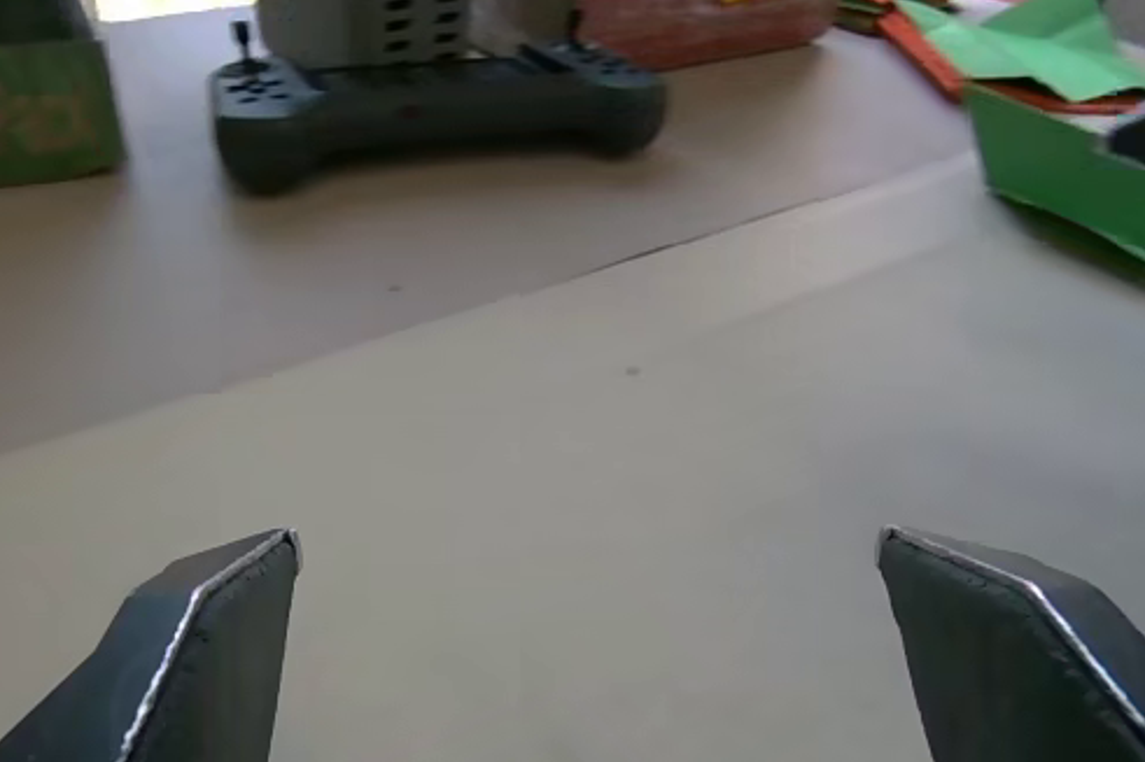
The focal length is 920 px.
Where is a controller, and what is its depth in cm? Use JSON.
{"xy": [290, 120], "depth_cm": 37.4}
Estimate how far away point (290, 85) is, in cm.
40.0
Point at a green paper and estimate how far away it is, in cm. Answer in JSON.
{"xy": [1057, 40], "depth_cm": 56.2}
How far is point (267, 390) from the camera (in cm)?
28.0
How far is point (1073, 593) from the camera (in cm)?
7.6
